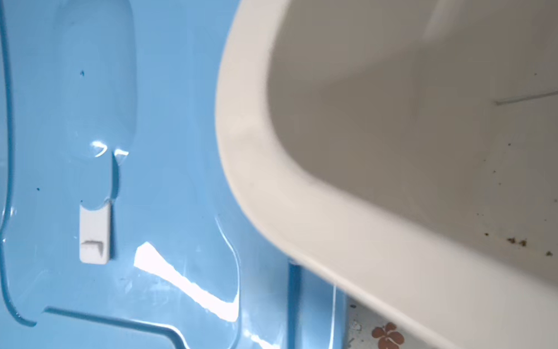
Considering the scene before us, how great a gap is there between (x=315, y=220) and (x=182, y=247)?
0.331 feet

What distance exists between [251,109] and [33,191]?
0.555ft

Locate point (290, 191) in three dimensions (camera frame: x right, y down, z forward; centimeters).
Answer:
(0.2, 0.3, 6.6)

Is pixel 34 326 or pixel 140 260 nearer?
pixel 140 260

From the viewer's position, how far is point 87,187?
0.563 ft

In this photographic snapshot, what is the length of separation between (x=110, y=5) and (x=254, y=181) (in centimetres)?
13.3

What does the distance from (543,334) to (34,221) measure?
0.217 m

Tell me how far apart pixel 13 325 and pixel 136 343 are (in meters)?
0.093

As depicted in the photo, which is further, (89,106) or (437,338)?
(89,106)

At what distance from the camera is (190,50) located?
14.7 cm

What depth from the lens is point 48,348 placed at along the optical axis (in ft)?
0.595

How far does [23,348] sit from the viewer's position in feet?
0.624

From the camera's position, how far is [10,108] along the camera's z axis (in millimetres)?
196

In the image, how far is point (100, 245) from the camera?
167 mm

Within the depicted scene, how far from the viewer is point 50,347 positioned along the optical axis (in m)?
0.181

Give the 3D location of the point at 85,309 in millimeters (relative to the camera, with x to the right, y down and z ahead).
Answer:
(-95, 62, 172)

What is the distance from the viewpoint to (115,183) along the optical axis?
164 millimetres

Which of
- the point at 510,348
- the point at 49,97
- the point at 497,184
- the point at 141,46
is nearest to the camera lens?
the point at 510,348

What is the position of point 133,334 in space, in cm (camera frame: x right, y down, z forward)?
(-6.7, 6.8, 16.0)

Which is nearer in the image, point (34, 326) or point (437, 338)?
point (437, 338)

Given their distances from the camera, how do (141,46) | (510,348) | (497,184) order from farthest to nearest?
(497,184) → (141,46) → (510,348)

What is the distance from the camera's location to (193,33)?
0.147m
